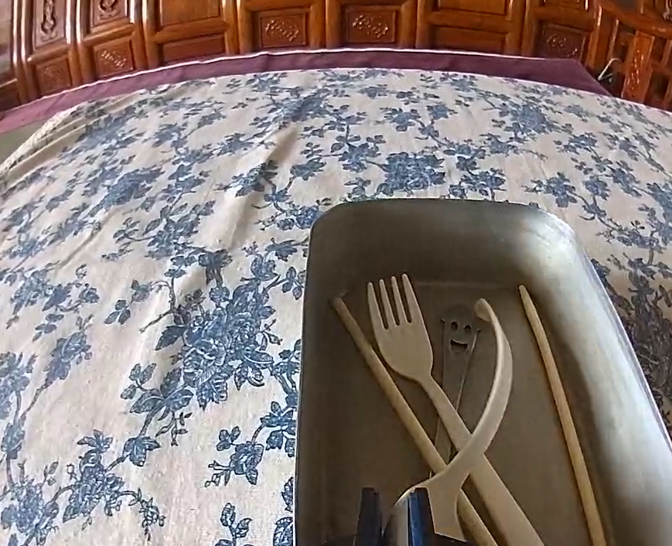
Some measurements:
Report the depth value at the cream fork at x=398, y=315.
Looks like 21.9 centimeters.
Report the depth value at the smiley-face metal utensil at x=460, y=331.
Looks like 22.5 centimeters.
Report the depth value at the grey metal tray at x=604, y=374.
Looks like 16.7 centimeters.
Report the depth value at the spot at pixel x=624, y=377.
Looks like 15.0 centimeters.
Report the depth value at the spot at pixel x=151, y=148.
Looks like 42.9 centimeters.
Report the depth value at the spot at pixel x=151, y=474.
Looks like 17.9 centimeters.
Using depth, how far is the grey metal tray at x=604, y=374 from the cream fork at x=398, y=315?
Close to 9.6 centimeters.
